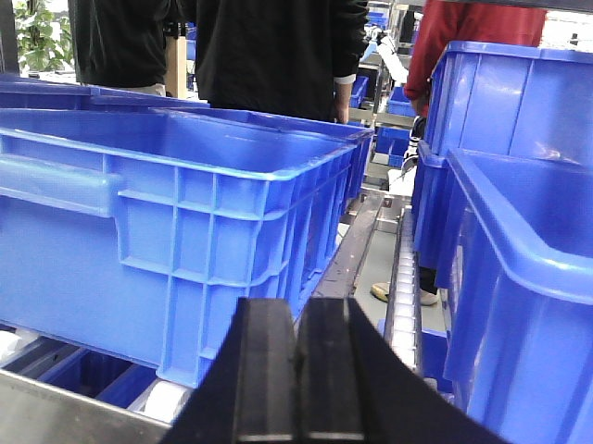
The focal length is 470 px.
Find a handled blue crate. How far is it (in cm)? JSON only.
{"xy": [501, 96], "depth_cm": 62.7}
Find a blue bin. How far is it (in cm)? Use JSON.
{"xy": [145, 219], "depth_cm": 30.1}
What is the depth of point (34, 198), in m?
0.303
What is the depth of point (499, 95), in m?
0.627
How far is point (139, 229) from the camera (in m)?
0.305
